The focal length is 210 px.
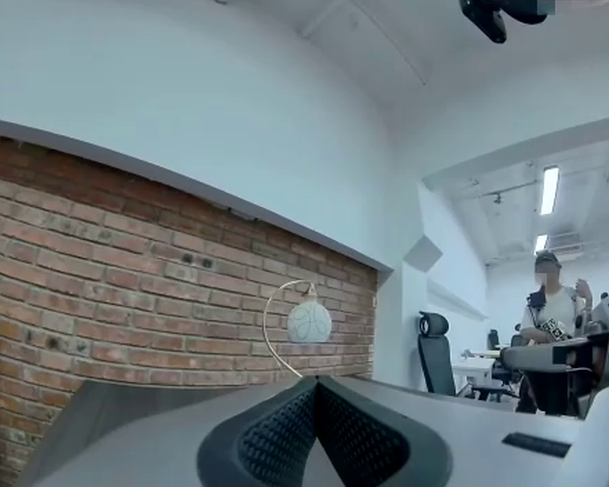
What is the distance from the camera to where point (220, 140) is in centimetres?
72.9

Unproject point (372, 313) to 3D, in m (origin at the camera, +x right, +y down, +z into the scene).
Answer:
(0.442, 0.455, 1.263)

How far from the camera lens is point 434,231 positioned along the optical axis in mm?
1333

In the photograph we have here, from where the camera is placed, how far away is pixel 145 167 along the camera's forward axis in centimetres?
57.1

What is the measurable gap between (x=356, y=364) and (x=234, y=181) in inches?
44.76

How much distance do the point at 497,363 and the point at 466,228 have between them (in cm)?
258.5

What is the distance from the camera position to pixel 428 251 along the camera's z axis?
1316 millimetres

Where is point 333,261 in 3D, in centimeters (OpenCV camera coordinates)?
(16.1, 9.8, 114.4)

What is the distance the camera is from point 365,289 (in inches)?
50.04

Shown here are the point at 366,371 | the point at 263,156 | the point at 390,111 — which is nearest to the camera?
the point at 263,156

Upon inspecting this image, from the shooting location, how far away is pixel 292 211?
858 mm

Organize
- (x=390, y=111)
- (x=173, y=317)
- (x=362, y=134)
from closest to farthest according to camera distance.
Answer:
(x=173, y=317)
(x=362, y=134)
(x=390, y=111)

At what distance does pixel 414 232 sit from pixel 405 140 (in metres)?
0.988

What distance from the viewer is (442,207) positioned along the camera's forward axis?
8.485 feet

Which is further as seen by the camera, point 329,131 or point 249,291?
point 329,131

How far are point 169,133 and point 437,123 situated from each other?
1877mm

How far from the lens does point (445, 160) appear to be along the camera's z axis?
1340 mm

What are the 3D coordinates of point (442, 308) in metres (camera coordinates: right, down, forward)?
(1.758, 0.790, 2.251)

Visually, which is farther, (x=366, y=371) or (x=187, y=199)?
(x=366, y=371)

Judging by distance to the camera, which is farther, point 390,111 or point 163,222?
point 390,111

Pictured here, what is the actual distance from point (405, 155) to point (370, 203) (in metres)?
0.768

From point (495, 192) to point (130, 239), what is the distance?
4.158m

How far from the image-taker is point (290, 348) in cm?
84.1
